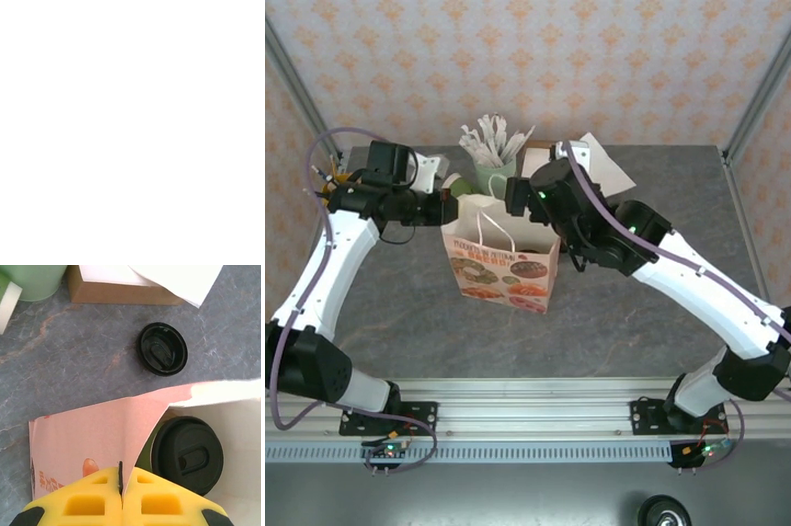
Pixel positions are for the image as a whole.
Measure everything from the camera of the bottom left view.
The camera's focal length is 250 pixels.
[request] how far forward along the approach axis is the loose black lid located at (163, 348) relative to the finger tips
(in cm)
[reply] 34.1 centimeters
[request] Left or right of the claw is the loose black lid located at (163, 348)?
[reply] Right
